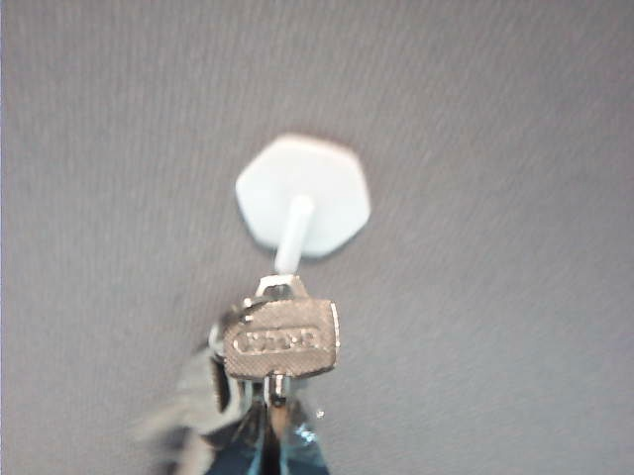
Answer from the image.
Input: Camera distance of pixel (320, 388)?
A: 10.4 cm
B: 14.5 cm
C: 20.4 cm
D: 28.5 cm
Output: B
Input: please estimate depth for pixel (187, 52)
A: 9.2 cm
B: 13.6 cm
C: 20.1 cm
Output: A
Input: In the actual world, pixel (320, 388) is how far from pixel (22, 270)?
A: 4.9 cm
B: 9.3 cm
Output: B
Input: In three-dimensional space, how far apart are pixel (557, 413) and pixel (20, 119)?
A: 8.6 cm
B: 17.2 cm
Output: B
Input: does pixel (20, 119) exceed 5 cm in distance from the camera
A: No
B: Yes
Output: B
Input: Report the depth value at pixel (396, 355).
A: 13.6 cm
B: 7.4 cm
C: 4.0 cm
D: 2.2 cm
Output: A
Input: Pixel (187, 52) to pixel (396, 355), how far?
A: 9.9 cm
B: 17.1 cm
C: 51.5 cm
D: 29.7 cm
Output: A
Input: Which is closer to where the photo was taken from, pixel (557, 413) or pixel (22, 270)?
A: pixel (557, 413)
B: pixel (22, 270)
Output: B
